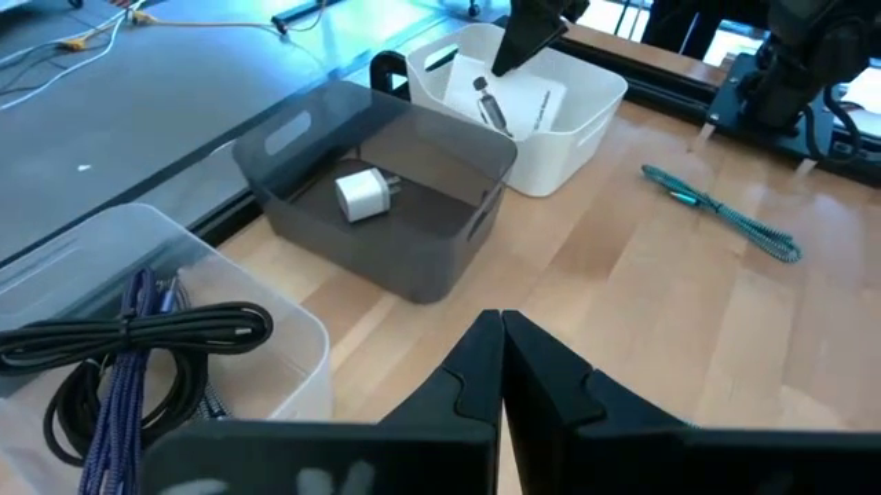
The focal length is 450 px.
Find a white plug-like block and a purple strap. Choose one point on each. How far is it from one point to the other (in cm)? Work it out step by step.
White plug-like block: pixel (366, 195), depth ≈ 38.5 cm
Purple strap: pixel (131, 310), depth ≈ 29.3 cm
Difference in the image plane ≈ 16.5 cm
Depth difference = 38.5 - 29.3 = 9.2 cm
Straight-line distance = sqrt(difference in the image plane^2 + depth difference^2) = sqrt(16.5^2 + 9.2^2) = 18.9 cm
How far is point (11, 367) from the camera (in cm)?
24.9
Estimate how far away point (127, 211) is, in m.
0.293
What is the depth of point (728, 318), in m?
0.359
